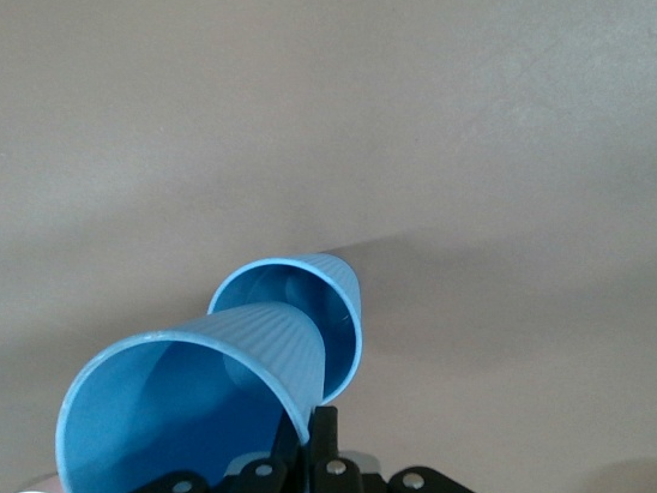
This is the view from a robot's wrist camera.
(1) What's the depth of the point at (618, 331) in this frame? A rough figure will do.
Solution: 12 inches
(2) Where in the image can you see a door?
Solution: Not found
